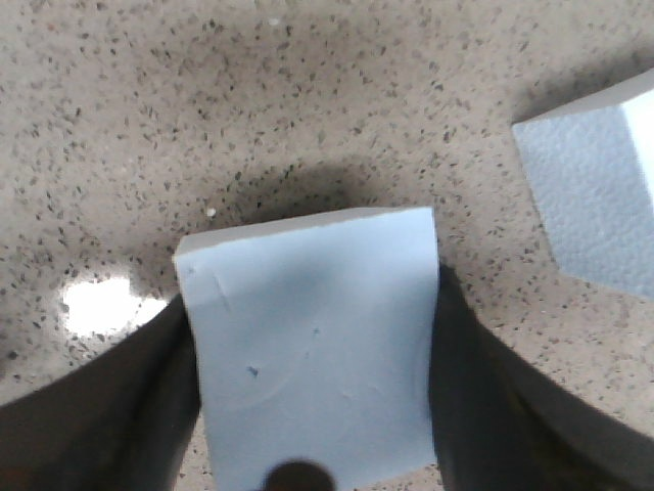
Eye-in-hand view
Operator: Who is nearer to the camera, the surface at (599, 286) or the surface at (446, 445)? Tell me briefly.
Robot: Closer: the surface at (446, 445)
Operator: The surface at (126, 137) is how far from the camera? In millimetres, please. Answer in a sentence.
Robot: The surface at (126, 137) sits about 169 mm away.
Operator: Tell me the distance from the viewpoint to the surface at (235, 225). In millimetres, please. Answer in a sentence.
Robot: The camera is 175 mm from the surface at (235, 225).
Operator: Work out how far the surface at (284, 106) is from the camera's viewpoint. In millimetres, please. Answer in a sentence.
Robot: I'd estimate 175 mm.
